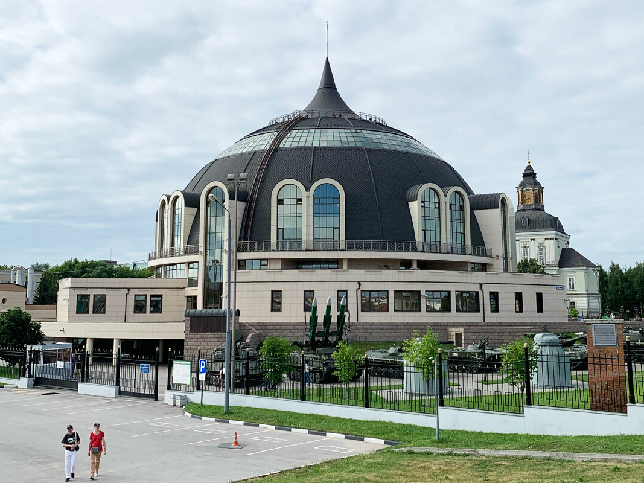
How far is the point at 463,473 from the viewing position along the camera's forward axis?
40.0ft

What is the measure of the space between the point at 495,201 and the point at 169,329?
30.7 meters

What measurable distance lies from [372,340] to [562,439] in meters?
29.5

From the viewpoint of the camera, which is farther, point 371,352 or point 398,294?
point 398,294

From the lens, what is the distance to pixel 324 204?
1965 inches

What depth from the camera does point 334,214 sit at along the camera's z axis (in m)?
49.7

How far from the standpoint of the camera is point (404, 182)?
53027 mm

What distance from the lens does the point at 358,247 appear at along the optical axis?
49.0m

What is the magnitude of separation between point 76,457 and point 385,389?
14.4 metres

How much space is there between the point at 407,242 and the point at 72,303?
2883 centimetres

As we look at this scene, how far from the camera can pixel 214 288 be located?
2002 inches

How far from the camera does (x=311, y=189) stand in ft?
163

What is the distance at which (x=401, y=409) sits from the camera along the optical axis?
20308 millimetres

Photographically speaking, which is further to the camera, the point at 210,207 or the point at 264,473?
the point at 210,207

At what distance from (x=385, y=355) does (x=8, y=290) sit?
49.1 m

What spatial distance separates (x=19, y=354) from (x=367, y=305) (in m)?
23.0

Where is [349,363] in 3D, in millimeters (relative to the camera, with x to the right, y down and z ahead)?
(1058, 4728, 23659)

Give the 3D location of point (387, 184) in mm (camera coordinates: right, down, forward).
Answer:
(5605, -4904, 52237)

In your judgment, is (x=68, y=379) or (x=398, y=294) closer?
(x=68, y=379)

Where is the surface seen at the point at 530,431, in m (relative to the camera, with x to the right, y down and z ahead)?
(5.80, 5.29, 16.82)

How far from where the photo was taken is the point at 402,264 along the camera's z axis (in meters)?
50.5

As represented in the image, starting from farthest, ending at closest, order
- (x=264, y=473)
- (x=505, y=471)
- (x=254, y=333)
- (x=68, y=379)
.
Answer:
(x=254, y=333), (x=68, y=379), (x=264, y=473), (x=505, y=471)

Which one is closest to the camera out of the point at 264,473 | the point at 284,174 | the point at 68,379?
the point at 264,473
